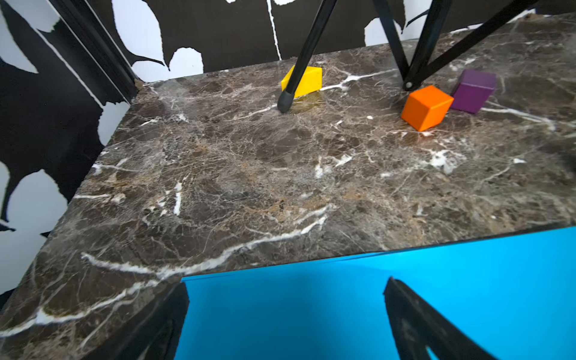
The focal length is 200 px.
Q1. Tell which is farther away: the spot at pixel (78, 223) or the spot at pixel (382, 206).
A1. spot at pixel (78, 223)

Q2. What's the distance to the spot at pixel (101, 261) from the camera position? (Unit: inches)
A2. 7

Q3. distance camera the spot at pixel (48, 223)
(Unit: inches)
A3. 10

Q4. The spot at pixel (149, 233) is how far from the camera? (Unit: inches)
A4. 8

